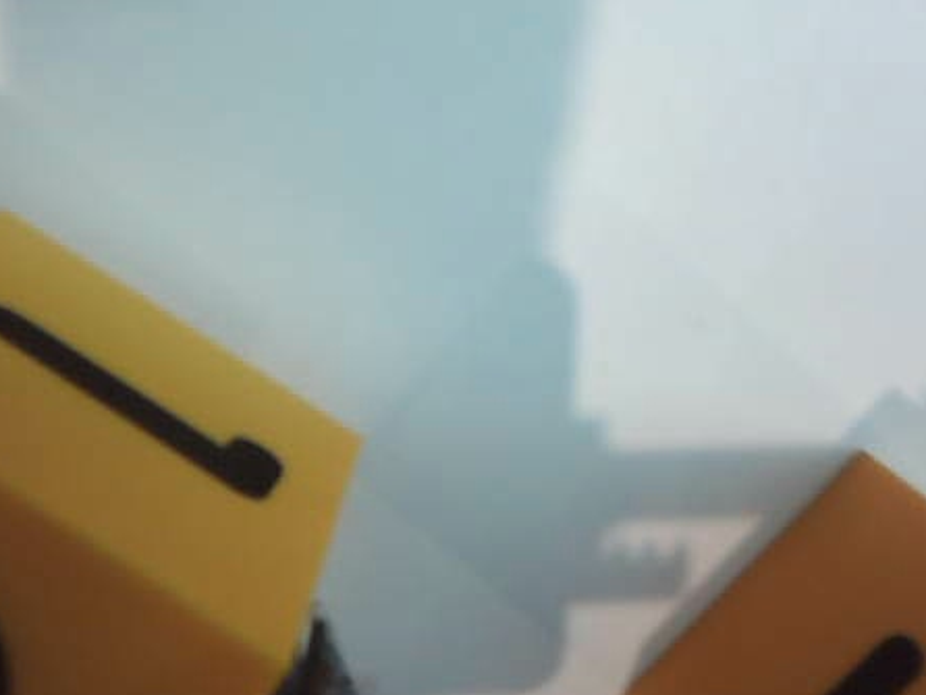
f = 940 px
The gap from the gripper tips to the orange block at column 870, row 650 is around 0.07 meters.
